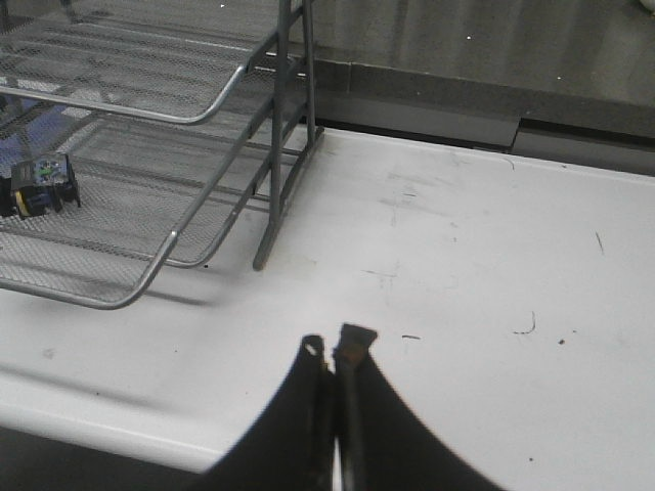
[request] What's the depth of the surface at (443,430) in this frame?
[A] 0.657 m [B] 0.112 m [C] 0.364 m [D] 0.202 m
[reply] C
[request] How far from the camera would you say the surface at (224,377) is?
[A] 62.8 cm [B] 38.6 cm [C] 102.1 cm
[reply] B
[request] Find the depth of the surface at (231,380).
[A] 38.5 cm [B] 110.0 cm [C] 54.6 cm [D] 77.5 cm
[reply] A
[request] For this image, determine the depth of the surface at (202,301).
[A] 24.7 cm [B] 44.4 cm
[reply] B
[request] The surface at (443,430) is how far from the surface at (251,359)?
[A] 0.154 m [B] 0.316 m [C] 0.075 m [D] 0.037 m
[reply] A
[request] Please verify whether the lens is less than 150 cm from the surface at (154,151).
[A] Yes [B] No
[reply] A
